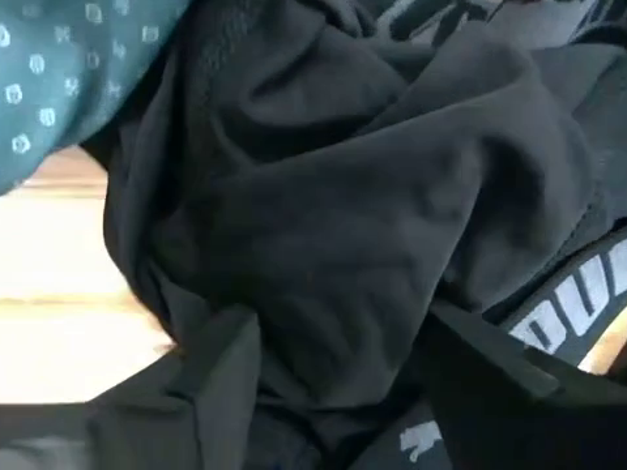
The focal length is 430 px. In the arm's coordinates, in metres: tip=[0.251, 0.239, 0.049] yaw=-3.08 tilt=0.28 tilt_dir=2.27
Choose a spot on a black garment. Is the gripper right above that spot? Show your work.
Black garment: at (372, 222)
Going straight down, the gripper lands at: (344, 305)
Offset right in the picture ≈ 0.004 m
Offset up in the picture ≈ 0.027 m
Picture right, in the arm's axes = (cos(yaw), sin(yaw)) = (cos(-3.08), sin(-3.08)) = (-0.998, -0.062)
Picture up, in the arm's axes = (-sin(yaw), cos(yaw)) = (0.062, -0.998)
Move = offset right * picture right + offset up * picture up = 0.004 * (-0.998, -0.062) + 0.027 * (0.062, -0.998) = (-0.002, -0.027) m
Goal = tip + move = (0.251, 0.239) + (-0.002, -0.027) = (0.249, 0.212) m
Distance to move = sqrt((-0.002)^2 + (-0.027)^2) = 0.027 m
Lined up (within 0.02 m)? 0.027 >= 0.02, so no
